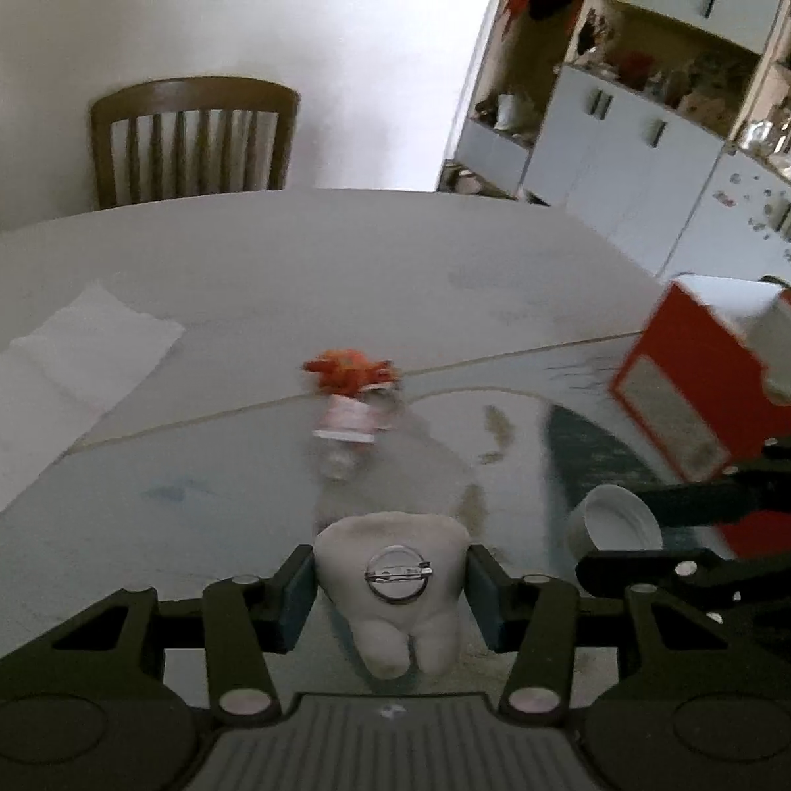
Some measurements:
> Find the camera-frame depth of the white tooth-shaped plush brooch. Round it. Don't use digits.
fourteen centimetres
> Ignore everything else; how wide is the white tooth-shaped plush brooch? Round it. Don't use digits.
four centimetres
